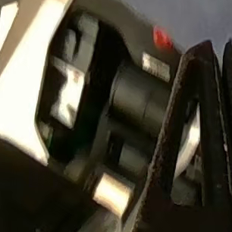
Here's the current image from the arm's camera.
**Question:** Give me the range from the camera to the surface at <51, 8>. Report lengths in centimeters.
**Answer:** It's roughly 70.5 cm from the lens.

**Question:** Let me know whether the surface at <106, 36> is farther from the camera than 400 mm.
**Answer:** Yes.

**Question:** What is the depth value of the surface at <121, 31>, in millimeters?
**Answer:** Roughly 666 mm.

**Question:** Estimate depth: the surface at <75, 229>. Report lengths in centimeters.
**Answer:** I'd say 42.1 cm.

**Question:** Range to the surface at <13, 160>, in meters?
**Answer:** Estimated at 0.469 m.

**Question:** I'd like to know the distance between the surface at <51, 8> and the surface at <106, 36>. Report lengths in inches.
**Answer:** I'd say 3.5 in.

